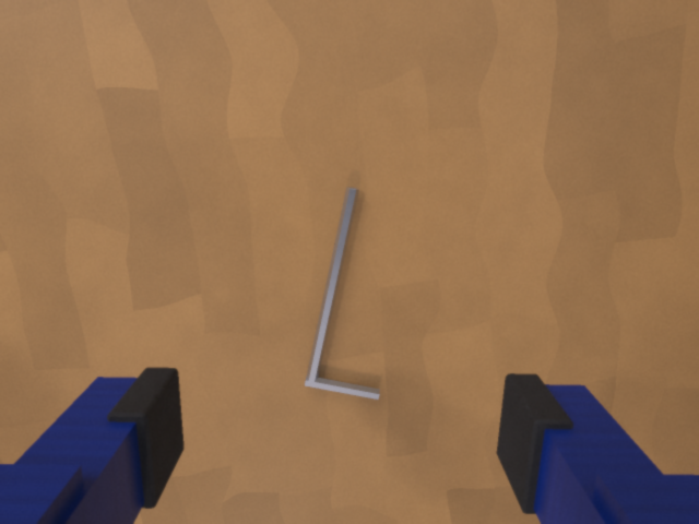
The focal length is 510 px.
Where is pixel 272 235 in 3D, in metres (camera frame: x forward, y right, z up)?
(0.154, -0.023, 0.008)

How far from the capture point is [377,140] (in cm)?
14.7

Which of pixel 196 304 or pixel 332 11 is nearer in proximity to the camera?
pixel 332 11

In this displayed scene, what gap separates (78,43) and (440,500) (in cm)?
18.4

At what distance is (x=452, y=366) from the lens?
16.6 cm

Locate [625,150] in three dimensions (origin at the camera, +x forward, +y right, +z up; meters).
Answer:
(0.149, 0.080, 0.033)

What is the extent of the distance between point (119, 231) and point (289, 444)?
0.291ft

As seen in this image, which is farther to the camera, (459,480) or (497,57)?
(459,480)

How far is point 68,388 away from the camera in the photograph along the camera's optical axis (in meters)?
0.167

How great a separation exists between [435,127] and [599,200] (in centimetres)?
5.4

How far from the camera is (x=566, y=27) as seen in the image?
5.51 inches

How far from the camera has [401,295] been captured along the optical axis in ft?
0.524

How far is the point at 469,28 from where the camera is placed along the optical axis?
140mm

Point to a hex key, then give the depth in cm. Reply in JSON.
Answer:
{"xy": [330, 306], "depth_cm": 15.7}

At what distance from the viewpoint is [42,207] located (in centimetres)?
15.2

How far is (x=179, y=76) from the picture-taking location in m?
0.142

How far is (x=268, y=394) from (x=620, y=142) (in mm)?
133
